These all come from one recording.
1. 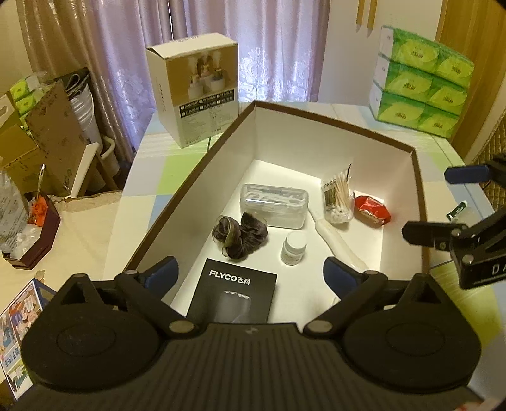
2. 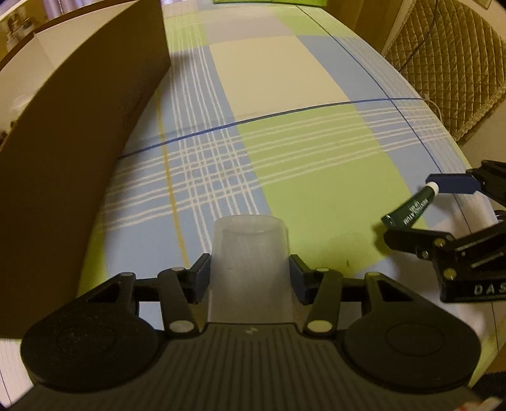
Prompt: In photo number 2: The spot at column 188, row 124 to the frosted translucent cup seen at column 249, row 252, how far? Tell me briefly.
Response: Best guess: 155 millimeters.

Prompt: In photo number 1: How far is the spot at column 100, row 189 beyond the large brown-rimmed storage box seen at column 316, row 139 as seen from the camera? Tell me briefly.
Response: By about 858 millimeters.

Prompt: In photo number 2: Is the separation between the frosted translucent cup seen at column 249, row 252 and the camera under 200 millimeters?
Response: Yes

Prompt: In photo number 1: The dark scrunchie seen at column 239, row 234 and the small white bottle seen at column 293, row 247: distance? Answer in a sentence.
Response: My estimate is 64 millimeters.

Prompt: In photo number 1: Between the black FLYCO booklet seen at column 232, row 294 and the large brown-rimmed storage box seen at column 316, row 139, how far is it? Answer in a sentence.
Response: I get 244 millimeters.

